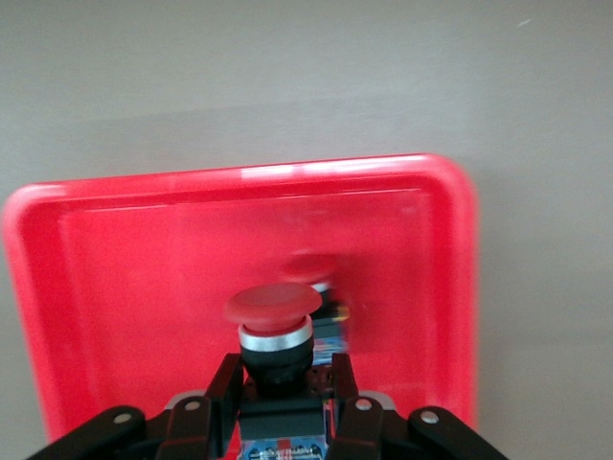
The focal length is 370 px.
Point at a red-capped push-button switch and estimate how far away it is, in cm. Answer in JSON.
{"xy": [276, 316], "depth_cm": 14.3}
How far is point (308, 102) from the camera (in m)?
0.261
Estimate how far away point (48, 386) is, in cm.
28.6
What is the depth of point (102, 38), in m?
0.263
